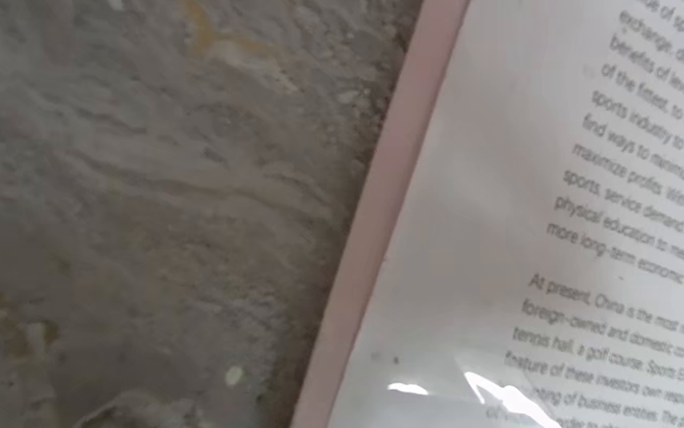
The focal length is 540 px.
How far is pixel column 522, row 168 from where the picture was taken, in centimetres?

11.2

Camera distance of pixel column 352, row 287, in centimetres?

10.8

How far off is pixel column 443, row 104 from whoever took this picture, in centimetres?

10.7

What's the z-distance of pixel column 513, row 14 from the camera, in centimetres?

10.6

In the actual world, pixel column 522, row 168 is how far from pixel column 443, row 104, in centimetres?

2.2

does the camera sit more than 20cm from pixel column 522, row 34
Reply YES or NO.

NO

